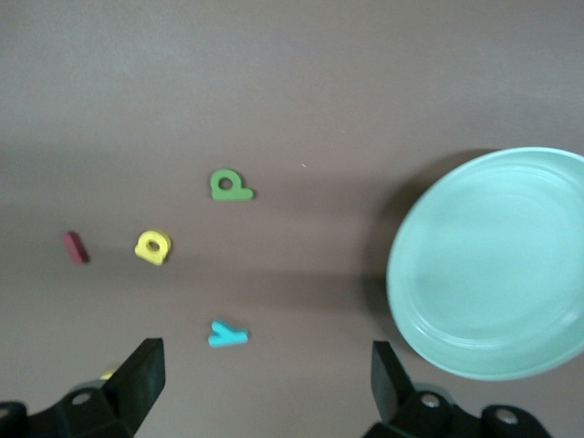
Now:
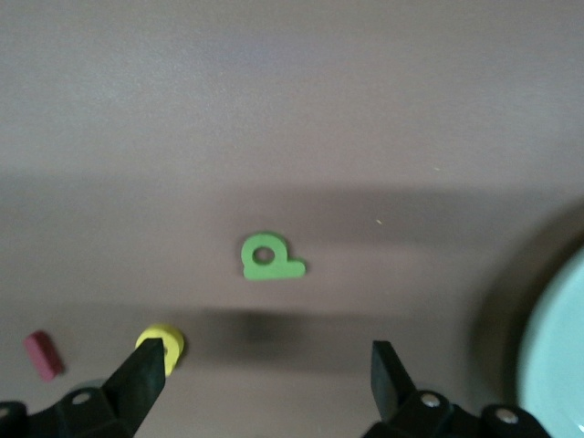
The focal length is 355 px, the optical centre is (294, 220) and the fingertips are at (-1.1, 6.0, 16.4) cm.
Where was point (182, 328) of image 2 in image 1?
[169, 233]
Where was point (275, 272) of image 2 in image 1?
[233, 195]
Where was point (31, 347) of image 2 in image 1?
[67, 240]
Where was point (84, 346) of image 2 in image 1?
[102, 243]
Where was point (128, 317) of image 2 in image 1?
[133, 223]
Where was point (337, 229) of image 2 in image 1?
[275, 168]
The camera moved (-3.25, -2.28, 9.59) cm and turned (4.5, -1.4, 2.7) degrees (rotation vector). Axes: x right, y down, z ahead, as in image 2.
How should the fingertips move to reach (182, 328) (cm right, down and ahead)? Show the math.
Same point in image 1: (169, 233)
Lens distortion: small
With the camera's turn undone = (169, 233) rotated by (-4.5, 1.4, -2.7) degrees = (179, 267)
Shift in y = 267 − 328 = -61 px
Pixels from centre = 267 − 220 = 47 px
Depth = (focal length × move down − pixels from centre × move ahead) / shift = (355 × (-2.28) − 47 × 9.59) / (-61) = (-809.4 − 450.73) / (-61) = -1260.13 / (-61) = 20.7 cm
Right of the camera = (x − centre x) × depth / focal length = (182 − 294) × 20.7 / 355 = -6.5 cm
Down from the camera = (y − centre y) × depth / focal length = (328 − 220) × 20.7 / 355 = 6.3 cm
From the fingertips = (right, down, depth) − fingertips = (-6.5, 6.3, 20.7) − (-1.1, 6.0, 16.4) = (-5.4, 0.3, 4.3) cm
Between the fingers? no
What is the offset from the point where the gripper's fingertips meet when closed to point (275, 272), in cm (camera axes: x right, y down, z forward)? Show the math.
Same point in image 1: (233, 195)
Lens distortion: small
With the camera's turn undone = (233, 195) rotated by (-4.5, 1.4, -2.7) degrees = (242, 226)
Shift in y = 226 − 272 = -46 px
Pixels from centre = 226 − 220 = 6 px
Depth = (focal length × move down − pixels from centre × move ahead) / shift = (355 × (-2.28) − 6 × 9.59) / (-46) = (-809.4 − 57.54) / (-46) = -866.94 / (-46) = 18.8 cm
Right of the camera = (x − centre x) × depth / focal length = (275 − 294) × 18.8 / 355 = -1.0 cm
Down from the camera = (y − centre y) × depth / focal length = (272 − 220) × 18.8 / 355 = 2.8 cm
From the fingertips = (right, down, depth) − fingertips = (-1.0, 2.8, 18.8) − (-1.1, 6.0, 16.4) = (0.1, -3.2, 2.4) cm
Between the fingers? no
